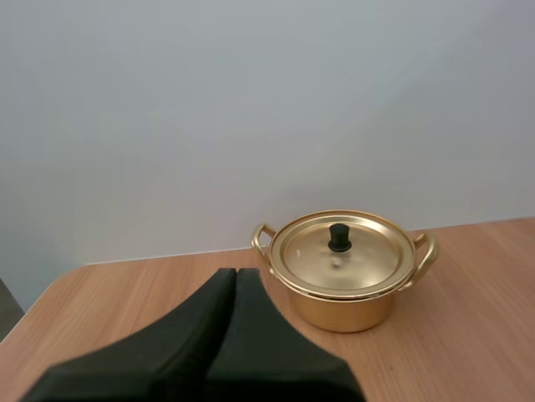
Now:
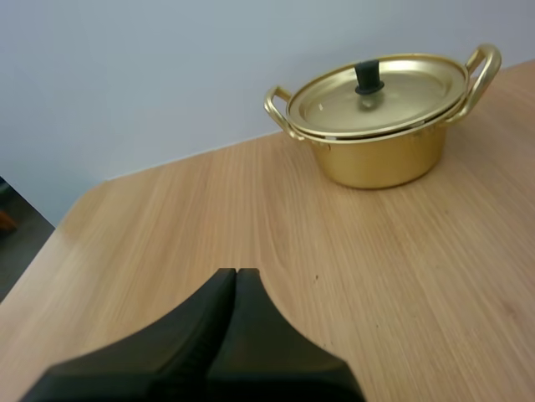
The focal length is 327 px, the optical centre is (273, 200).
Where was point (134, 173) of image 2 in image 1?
[116, 262]
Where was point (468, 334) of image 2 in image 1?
out of view
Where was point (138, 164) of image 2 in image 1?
[122, 254]
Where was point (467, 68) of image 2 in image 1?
[415, 243]
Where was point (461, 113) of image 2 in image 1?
[408, 284]
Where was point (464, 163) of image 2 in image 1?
[409, 320]
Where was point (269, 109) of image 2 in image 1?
[254, 245]
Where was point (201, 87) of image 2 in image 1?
[197, 202]
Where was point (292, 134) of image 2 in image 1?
[271, 271]
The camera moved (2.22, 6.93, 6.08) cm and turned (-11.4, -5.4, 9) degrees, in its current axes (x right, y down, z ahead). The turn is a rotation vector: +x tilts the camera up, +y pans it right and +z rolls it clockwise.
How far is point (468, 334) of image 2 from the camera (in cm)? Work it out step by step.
Match in image 1: out of view, so can't triangulate
Depth: about 19.2 cm
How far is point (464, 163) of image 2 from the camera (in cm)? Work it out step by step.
Match in image 1: (409, 320)
Lens distortion: small
Without the rotation = (409, 320) rotated by (11.4, 5.4, -9) degrees = (452, 230)
Shift in y = 230 - 163 = 67 px
Pixels from centre = 230 - 200 = 30 px
Depth = (focal length * move down - pixels from centre * move ahead) / shift = (327 * 6.93 - 30 * 6.08) / 67 = (2266.11 - 182.4) / 67 = 2083.71 / 67 = 31.1 cm
